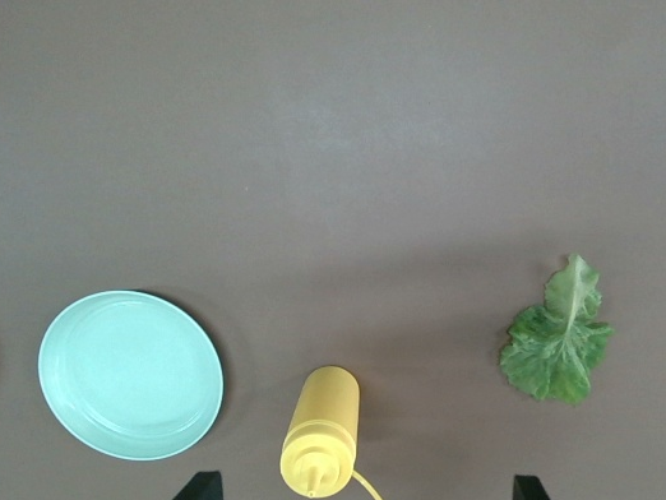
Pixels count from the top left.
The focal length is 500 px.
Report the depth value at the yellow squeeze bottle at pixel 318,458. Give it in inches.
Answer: About 15.9 in
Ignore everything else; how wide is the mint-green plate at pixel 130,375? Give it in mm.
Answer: About 197 mm
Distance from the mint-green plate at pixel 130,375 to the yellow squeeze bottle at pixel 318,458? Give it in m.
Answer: About 0.288 m
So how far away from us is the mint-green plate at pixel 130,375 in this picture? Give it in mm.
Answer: About 556 mm
